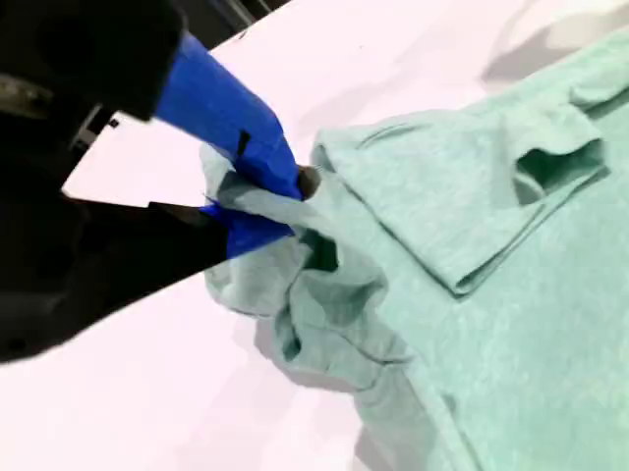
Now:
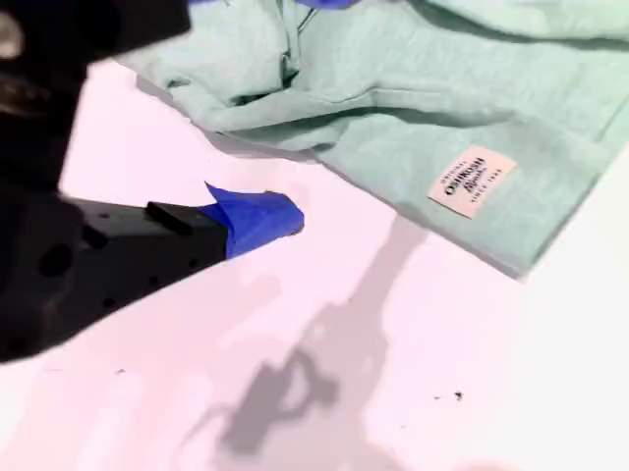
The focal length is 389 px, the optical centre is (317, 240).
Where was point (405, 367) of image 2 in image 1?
out of view
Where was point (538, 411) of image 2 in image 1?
out of view
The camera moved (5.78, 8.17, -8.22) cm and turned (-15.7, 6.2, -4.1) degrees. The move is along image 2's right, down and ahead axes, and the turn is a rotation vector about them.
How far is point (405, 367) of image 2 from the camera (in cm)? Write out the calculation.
Same point in image 1: out of view, so can't triangulate
Estimated depth ≈ 12.9 cm
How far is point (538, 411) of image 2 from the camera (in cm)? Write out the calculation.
Same point in image 1: out of view, so can't triangulate
Estimated depth ≈ 10.7 cm
